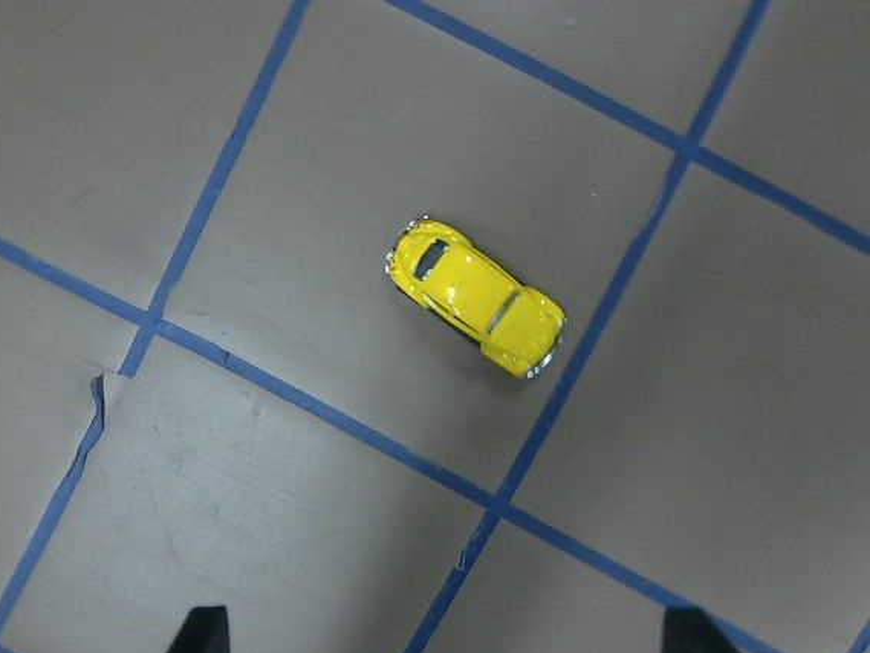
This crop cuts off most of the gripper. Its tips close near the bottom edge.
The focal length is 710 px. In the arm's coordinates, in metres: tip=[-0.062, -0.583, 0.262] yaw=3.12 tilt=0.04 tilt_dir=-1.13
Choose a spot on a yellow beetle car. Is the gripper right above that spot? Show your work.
Yellow beetle car: pixel (514, 324)
Going straight down, the gripper lands at: (413, 430)
Gap right in the picture ≈ 0.057 m
Gap up in the picture ≈ 0.064 m
Picture right, in the arm's axes = (cos(yaw), sin(yaw)) = (cos(3.12), sin(3.12)) = (-1.000, 0.022)
Picture up, in the arm's axes = (-sin(yaw), cos(yaw)) = (-0.022, -1.000)
Move = gap right × picture right + gap up × picture up = 0.057 × (-1.000, 0.022) + 0.064 × (-0.022, -1.000) = (-0.058, -0.063) m
Goal = tip + move = (-0.062, -0.583) + (-0.058, -0.063) = (-0.120, -0.646) m
Distance to move = √((-0.058)² + (-0.063)²) = 0.086 m
Lined up (within 0.02 m)? 0.086 ≥ 0.02, so no
